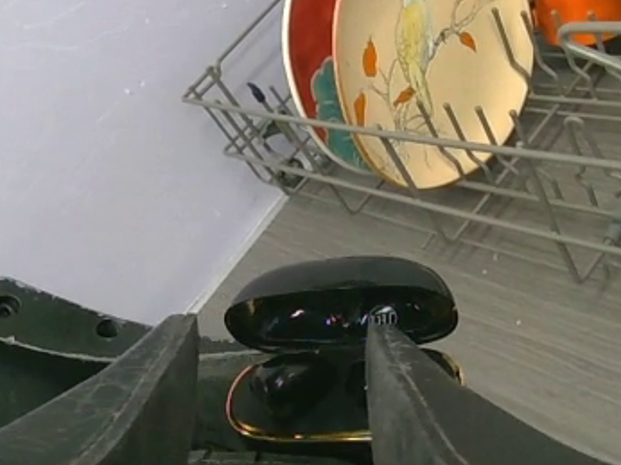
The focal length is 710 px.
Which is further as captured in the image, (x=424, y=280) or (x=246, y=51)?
(x=246, y=51)

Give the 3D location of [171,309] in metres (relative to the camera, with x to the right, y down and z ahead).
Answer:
(-0.146, 0.081, 0.730)

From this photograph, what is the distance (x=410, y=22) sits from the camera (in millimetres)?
530

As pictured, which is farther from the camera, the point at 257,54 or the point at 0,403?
the point at 257,54

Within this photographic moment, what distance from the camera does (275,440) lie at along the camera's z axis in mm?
164

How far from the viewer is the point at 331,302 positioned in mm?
161

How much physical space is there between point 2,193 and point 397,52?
0.350m

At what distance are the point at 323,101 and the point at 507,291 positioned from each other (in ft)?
0.640

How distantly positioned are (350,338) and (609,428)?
32.1 centimetres

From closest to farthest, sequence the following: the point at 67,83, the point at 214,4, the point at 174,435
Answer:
the point at 174,435
the point at 67,83
the point at 214,4

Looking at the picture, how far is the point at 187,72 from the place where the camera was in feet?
2.245

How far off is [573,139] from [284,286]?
17.95 inches

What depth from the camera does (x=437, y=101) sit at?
558 mm

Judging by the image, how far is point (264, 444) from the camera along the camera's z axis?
16.6 centimetres

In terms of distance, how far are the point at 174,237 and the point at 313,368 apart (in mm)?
565

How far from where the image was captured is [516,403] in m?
0.459

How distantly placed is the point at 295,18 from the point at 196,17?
0.698 feet

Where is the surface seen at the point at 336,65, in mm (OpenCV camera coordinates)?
(17, -113, 482)

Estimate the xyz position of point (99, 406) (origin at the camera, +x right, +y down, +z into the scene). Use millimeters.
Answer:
(-29, 24, 95)

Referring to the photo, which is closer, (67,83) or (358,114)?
(358,114)

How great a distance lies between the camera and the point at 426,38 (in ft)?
1.778

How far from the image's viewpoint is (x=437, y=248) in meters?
0.579

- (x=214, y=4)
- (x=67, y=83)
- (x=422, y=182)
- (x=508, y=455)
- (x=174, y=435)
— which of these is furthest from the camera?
(x=214, y=4)
